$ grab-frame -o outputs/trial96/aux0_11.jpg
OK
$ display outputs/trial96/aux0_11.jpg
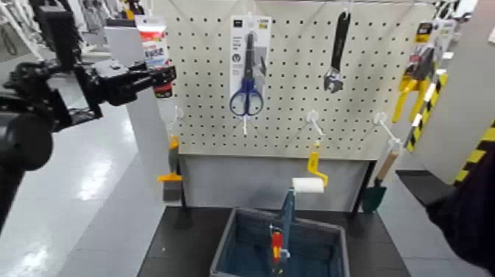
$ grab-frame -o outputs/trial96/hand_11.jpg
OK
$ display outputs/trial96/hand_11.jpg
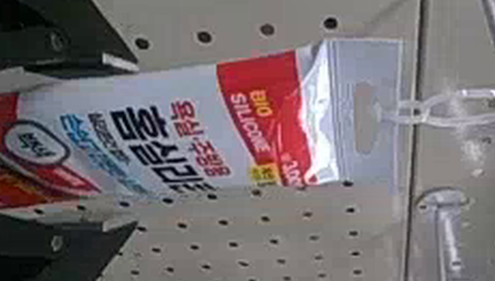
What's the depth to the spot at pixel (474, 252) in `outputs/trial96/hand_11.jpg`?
around 337 mm
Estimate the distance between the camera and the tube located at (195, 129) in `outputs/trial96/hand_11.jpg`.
around 120 mm
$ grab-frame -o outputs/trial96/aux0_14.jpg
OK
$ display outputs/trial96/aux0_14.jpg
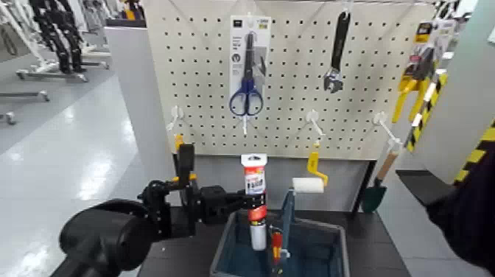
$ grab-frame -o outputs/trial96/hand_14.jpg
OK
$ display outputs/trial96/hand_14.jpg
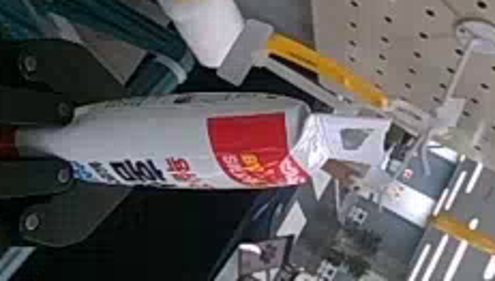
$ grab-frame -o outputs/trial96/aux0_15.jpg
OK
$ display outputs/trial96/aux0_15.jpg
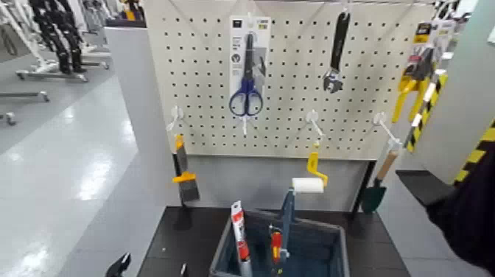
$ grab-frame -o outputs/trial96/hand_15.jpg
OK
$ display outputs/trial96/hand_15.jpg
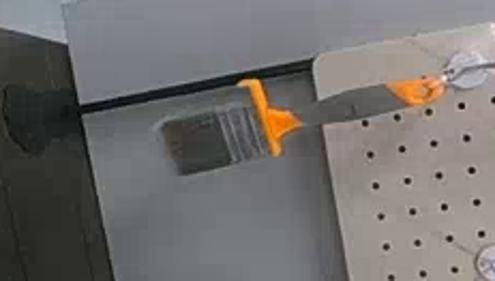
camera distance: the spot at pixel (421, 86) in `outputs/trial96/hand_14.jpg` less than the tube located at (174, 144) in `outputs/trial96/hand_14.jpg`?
no
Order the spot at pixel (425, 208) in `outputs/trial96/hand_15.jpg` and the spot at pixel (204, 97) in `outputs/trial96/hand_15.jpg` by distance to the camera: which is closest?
the spot at pixel (425, 208) in `outputs/trial96/hand_15.jpg`
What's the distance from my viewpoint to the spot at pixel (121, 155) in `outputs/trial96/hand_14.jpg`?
around 115 mm
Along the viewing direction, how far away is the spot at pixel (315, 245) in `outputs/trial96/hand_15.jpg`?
around 459 mm
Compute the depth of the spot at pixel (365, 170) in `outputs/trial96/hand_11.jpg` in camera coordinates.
around 139 mm
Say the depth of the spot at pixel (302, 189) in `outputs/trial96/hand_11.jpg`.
around 293 mm
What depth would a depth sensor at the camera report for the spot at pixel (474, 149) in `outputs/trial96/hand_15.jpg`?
around 383 mm
